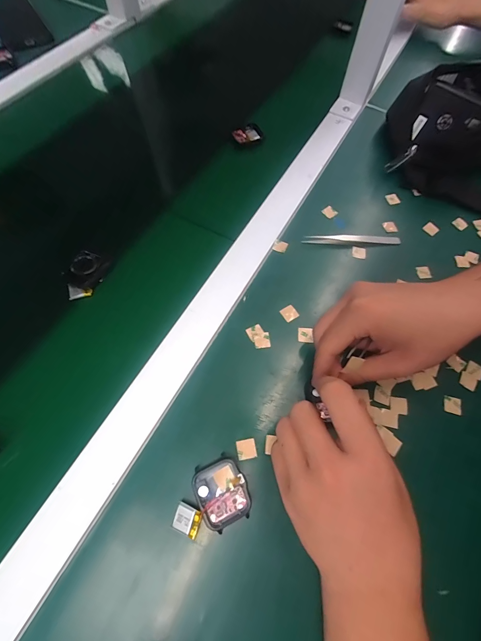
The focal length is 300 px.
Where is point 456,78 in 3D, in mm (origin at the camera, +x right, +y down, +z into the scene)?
(284, -317, 377)

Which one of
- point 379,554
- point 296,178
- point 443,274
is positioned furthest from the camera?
point 296,178

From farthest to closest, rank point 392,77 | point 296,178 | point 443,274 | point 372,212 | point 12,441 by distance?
point 12,441, point 392,77, point 296,178, point 372,212, point 443,274

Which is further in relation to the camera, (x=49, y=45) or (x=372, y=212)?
(x=49, y=45)

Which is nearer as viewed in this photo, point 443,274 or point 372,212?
point 443,274

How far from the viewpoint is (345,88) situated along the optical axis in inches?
22.63

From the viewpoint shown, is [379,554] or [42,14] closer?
[379,554]

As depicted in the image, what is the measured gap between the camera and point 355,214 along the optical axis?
1.208 feet

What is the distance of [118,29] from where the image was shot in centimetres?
56.1

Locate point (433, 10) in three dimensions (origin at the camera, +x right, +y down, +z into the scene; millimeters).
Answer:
(351, -561, 524)

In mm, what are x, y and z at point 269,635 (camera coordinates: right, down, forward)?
(21, 215, 200)

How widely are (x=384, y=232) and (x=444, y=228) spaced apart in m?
0.081

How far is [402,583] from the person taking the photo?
16.6cm

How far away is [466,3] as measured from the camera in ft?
1.669

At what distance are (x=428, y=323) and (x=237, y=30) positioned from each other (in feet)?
4.421

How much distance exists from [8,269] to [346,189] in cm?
105.2

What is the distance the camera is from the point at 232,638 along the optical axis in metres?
0.202

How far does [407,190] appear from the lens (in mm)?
385

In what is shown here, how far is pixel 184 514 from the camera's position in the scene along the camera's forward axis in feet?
0.737

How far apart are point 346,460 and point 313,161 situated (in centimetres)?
40.3

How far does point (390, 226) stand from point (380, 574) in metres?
0.343

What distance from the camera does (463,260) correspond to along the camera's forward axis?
340mm

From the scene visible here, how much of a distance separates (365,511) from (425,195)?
0.388 metres
